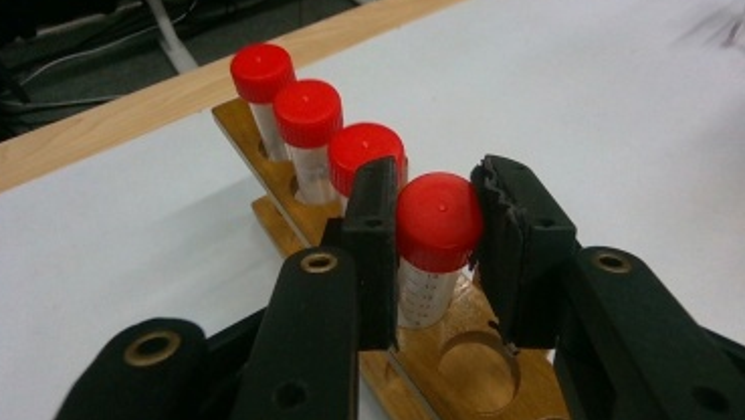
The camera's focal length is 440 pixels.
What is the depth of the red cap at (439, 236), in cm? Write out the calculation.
True size ~ 2.0 cm
Edges: (439, 174), (439, 271)
Size in the image = 271 - 174 = 97 px
Depth = focal length * true size / size in the image = 440 * 2.0 / 97 = 9.1 cm
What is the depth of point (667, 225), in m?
0.26
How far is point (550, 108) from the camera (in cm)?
33.1
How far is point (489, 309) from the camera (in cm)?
13.1
